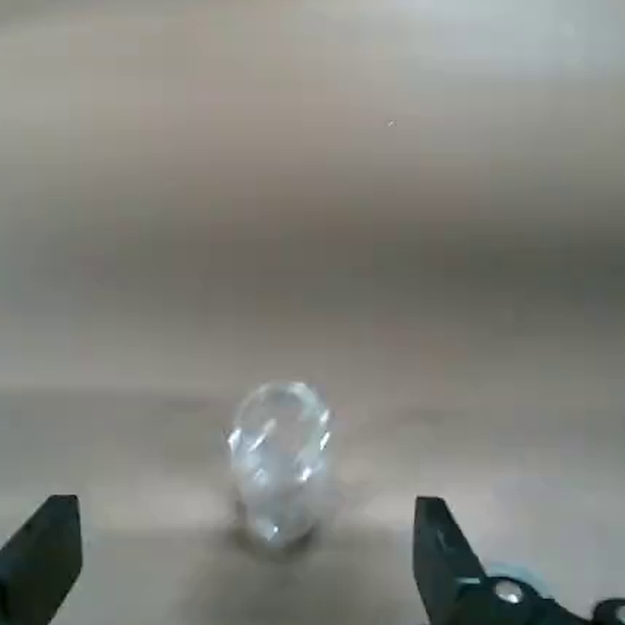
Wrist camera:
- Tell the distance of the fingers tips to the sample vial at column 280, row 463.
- 4.9 cm
